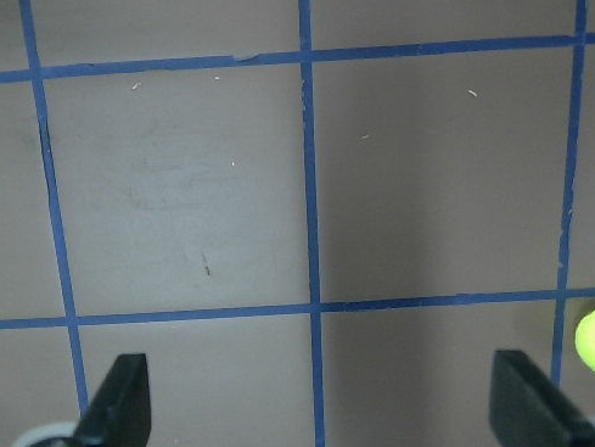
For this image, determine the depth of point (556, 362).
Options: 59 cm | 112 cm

59 cm

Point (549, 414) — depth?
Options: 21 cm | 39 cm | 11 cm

11 cm

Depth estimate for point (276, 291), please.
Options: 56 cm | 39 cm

56 cm

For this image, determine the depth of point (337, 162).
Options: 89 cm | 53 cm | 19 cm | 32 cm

53 cm

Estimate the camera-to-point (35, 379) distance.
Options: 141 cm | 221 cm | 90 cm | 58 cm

58 cm

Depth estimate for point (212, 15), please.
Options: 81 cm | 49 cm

49 cm

